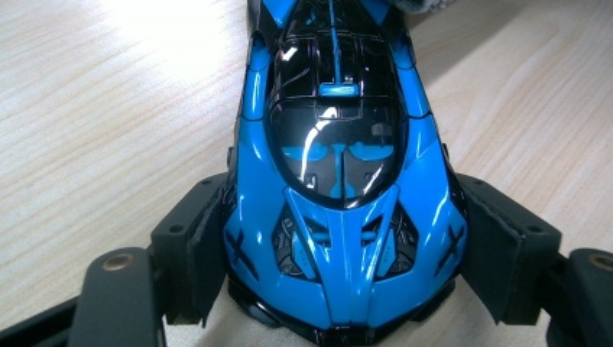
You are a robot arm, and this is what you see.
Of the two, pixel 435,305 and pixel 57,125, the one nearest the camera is pixel 435,305.
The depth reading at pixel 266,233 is 7.2 centimeters.
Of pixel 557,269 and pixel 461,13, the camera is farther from pixel 461,13.
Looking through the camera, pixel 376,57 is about 8.9 centimeters away.
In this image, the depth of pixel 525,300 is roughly 6.5 centimeters.
